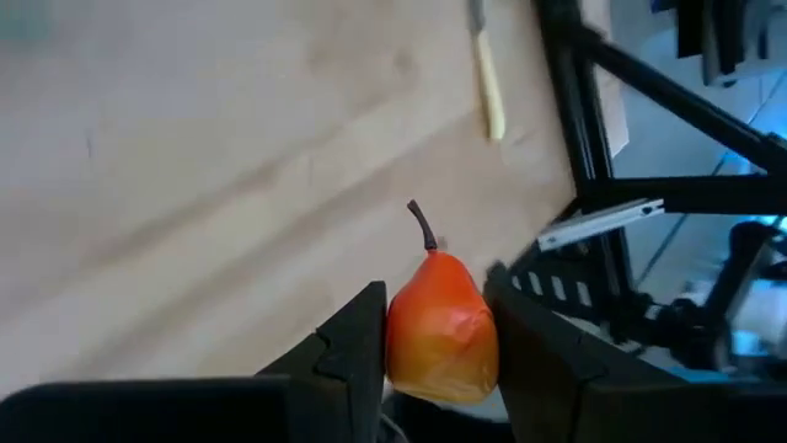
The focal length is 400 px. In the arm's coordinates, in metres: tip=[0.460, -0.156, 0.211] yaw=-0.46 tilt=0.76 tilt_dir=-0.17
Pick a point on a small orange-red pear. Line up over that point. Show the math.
Small orange-red pear: at (439, 331)
Spot straight below the gripper: (201, 219)
Gap right in the image ≈ -0.017 m (measured in the arm's xy plane; from this camera angle, the point appears right of the landing spot)
Gap up in the image ≈ 0.000 m
Image right, in the arm's axes = (cos(yaw), sin(yaw)) = (cos(-0.46), sin(-0.46)) = (0.896, -0.444)
Image up, in the arm's axes = (-sin(yaw), cos(yaw)) = (0.444, 0.896)
Move = gap right × image right + gap up × image up = -0.017 × (0.896, -0.444) + 0.000 × (0.444, 0.896) = (-0.015, 0.008) m
Goal = tip + move = (0.460, -0.156) + (-0.015, 0.008) = (0.445, -0.148) m
Distance to move = √((-0.015)² + 0.008²) = 0.017 m
Lined up before the move (within 0.02 m)? 0.017 < 0.02, so yes
